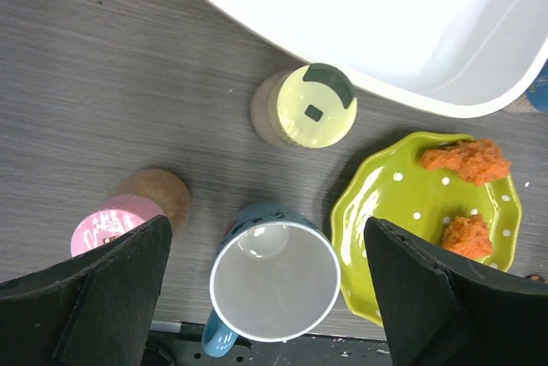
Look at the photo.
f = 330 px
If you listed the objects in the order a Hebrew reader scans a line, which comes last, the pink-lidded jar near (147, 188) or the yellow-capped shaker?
The pink-lidded jar.

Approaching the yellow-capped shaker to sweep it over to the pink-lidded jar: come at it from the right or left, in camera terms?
Right.

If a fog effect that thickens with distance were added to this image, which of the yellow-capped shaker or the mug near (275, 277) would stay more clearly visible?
The yellow-capped shaker.

